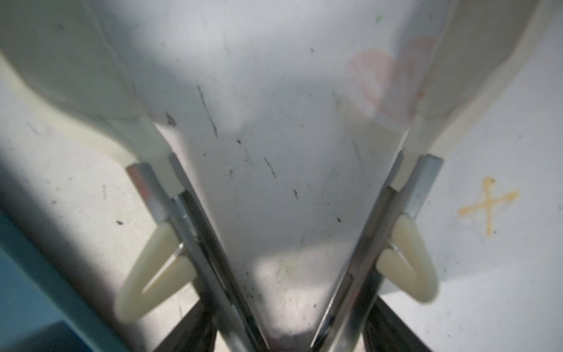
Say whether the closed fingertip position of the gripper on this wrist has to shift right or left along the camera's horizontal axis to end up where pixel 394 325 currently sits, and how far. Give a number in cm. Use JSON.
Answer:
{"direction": "right", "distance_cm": 3.7}

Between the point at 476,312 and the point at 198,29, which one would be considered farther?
the point at 476,312

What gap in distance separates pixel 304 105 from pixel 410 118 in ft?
0.141

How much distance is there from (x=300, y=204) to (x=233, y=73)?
0.183 ft

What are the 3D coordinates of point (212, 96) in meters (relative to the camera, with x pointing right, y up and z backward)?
(-0.028, 0.032, -0.076)

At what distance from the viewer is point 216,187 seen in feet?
0.277

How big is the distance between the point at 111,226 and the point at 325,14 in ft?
0.388

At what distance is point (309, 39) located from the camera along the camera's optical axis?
0.237 ft

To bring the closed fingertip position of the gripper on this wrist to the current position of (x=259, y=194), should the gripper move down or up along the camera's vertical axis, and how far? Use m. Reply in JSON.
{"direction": "up", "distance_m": 0.046}

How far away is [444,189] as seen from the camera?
0.285 ft

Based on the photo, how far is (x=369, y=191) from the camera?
3.40 inches

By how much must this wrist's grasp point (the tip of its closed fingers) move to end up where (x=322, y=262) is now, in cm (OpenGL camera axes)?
(1.8, 1.6, 0.1)

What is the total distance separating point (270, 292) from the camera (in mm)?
97

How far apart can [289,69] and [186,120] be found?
0.146 ft

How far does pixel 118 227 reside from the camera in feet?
0.285

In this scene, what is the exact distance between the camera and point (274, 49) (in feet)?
0.239

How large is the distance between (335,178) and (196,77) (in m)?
0.066

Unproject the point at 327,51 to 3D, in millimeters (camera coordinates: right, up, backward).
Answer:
(15, 46, -73)

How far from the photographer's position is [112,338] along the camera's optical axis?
0.092m

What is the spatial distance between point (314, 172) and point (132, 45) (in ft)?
0.263

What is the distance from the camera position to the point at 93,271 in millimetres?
91

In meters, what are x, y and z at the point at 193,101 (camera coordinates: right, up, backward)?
(-0.036, 0.030, -0.076)

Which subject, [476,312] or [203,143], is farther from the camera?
[476,312]

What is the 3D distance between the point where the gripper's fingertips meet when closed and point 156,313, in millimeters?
64

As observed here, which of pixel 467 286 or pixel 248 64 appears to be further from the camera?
pixel 467 286
